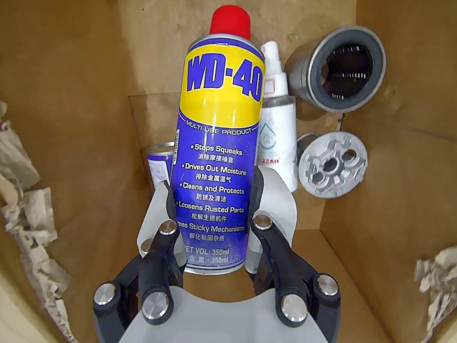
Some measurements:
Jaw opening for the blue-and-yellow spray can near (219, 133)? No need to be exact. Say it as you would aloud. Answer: Fifty-seven millimetres
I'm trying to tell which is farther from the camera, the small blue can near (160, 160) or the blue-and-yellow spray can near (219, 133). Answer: The small blue can
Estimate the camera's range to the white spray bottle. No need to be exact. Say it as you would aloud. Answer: One hundred sixty-five millimetres
